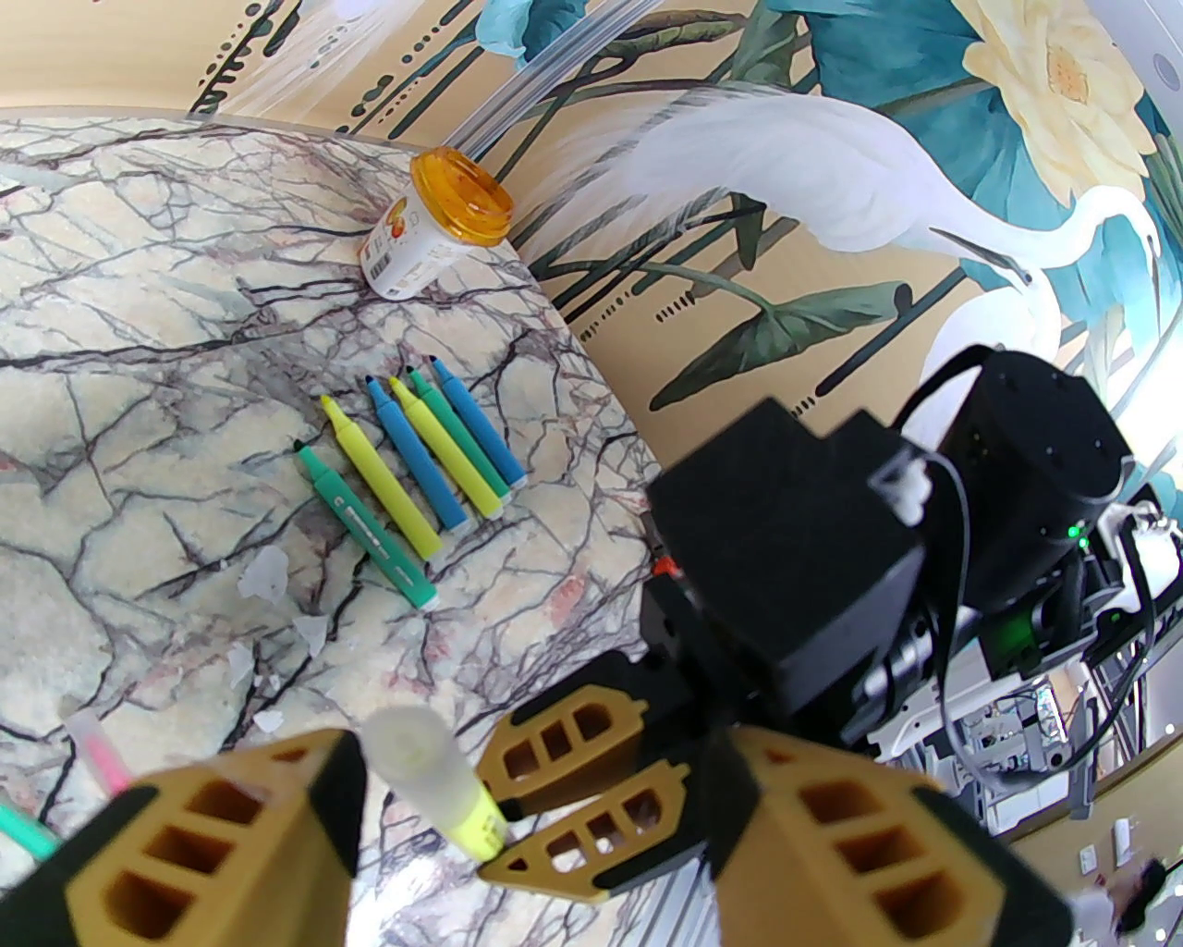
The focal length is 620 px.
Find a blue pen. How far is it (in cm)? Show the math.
Location: (454, 389)
Edge pixels: (431, 358), (521, 484)
Size in the image = √((521 - 431)² + (484 - 358)²) = 155 px
Physical size ≈ 11.9 cm
Depth = focal length · physical size / size in the image = 620 · 11.9 / 155 = 47.6 cm
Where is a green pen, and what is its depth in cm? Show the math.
Location: (335, 491)
Edge pixels: (294, 442), (431, 607)
Size in the image = √((431 - 294)² + (607 - 442)²) = 214 px
Physical size ≈ 12.2 cm
Depth = focal length · physical size / size in the image = 620 · 12.2 / 214 = 35.3 cm
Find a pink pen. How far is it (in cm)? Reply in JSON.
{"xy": [84, 728], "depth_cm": 16.8}
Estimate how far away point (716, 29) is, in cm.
59.9
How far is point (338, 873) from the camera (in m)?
0.071
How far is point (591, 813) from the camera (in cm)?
13.7
